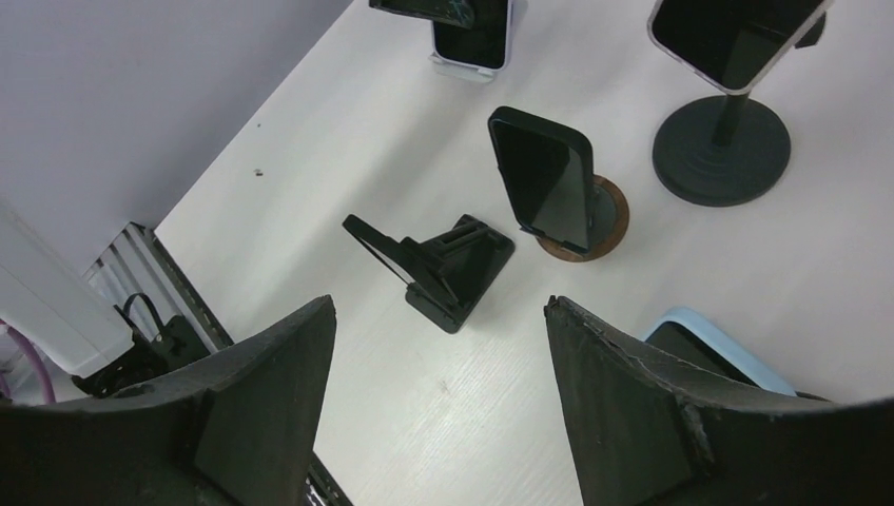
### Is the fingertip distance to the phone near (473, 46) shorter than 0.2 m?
No.

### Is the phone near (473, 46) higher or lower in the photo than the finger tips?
Higher.

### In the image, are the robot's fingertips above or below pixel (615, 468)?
Above.

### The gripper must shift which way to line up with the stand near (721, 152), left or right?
Right.

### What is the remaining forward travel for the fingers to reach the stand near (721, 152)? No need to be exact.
Around 0.25 m.

